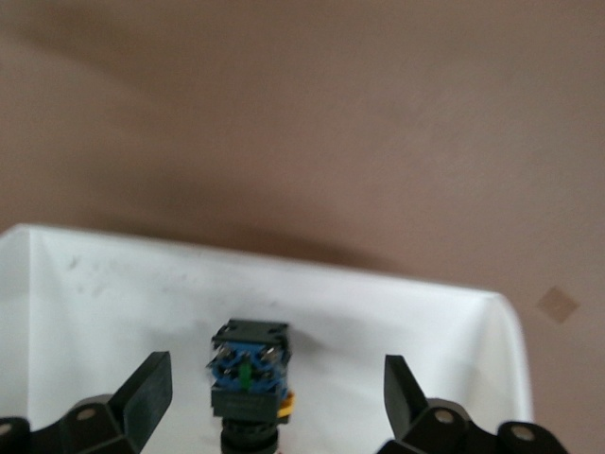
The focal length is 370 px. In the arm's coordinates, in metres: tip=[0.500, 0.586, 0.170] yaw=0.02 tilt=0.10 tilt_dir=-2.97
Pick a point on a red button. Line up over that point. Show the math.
Red button: at (250, 369)
Spot straight below the gripper: (288, 338)
Error right in the picture ≈ -0.016 m
Error up in the picture ≈ -0.011 m
Picture right, in the arm's axes = (cos(yaw), sin(yaw)) = (cos(0.02), sin(0.02)) = (1.000, 0.020)
Picture up, in the arm's axes = (-sin(yaw), cos(yaw)) = (-0.020, 1.000)
Move = error right * picture right + error up * picture up = -0.016 * (1.000, 0.020) + (-0.011) * (-0.020, 1.000) = (-0.016, -0.011) m
New position = tip + move = (0.500, 0.586) + (-0.016, -0.011) = (0.484, 0.575) m
Length of the move = sqrt((-0.016)^2 + (-0.011)^2) = 0.019 m
Lined up before moving (within 0.02 m)? 0.019 < 0.02, so yes
